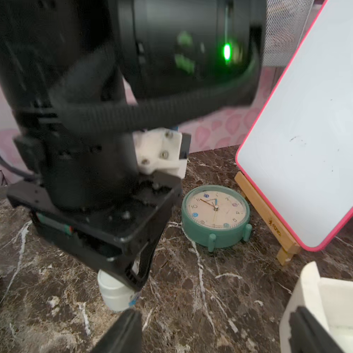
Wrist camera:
My fingers vs the small green clock located at (216, 215): how far apart, left to right (metres)?

Right by 0.004 metres

What's the range from the camera to the small green clock located at (216, 215) (metres)?

~0.421 metres

